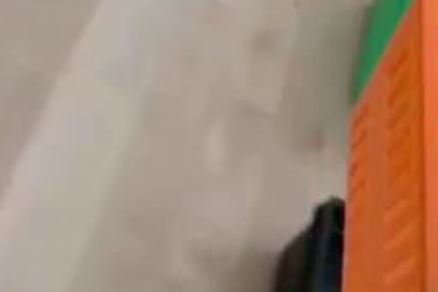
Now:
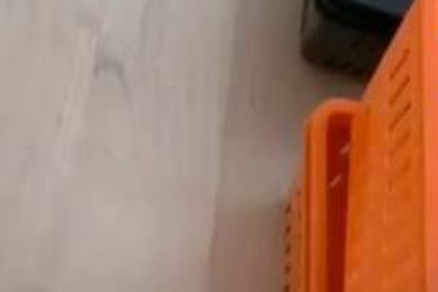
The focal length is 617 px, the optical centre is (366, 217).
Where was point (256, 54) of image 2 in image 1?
out of view
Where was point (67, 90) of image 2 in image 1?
out of view
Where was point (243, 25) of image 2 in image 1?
out of view
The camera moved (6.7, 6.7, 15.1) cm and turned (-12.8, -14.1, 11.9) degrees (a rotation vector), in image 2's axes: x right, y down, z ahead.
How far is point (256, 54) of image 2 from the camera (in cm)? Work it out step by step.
Match in image 1: out of view, so can't triangulate
Depth ~ 23.4 cm
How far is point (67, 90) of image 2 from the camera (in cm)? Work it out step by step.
Match in image 1: out of view, so can't triangulate
Depth ~ 20.0 cm
